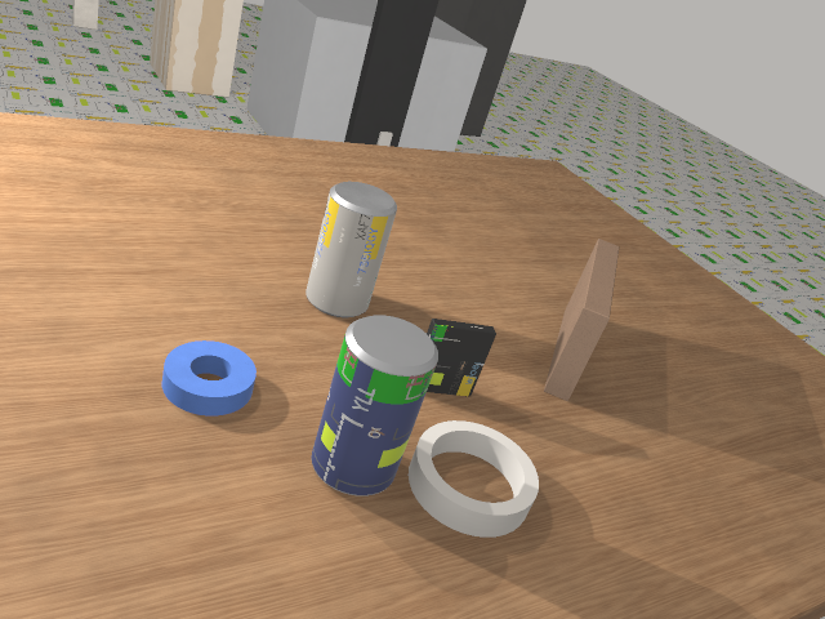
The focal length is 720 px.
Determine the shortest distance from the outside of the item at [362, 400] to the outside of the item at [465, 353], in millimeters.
Approx. 86 mm.
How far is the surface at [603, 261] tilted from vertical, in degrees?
Approx. 90 degrees.
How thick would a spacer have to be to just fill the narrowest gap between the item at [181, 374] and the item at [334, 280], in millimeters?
Approx. 128 mm.
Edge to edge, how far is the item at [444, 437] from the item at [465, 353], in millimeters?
Approx. 62 mm.
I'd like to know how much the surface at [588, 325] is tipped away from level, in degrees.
Approx. 90 degrees.
